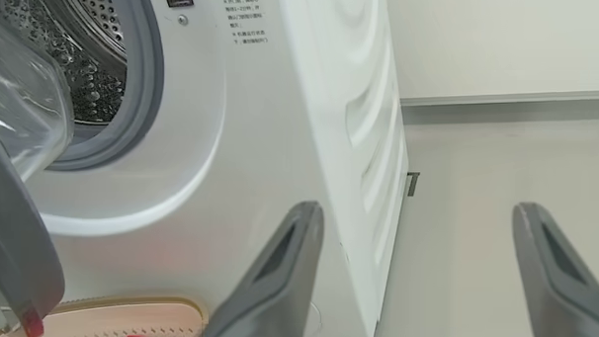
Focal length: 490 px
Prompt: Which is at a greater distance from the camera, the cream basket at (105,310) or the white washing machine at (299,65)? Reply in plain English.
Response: The cream basket is further away.

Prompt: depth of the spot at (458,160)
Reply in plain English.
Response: Somewhere near 97.0 cm.

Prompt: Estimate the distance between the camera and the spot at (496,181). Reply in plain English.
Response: Close to 87.2 cm.

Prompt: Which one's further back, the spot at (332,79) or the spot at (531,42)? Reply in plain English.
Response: My answer is the spot at (531,42).

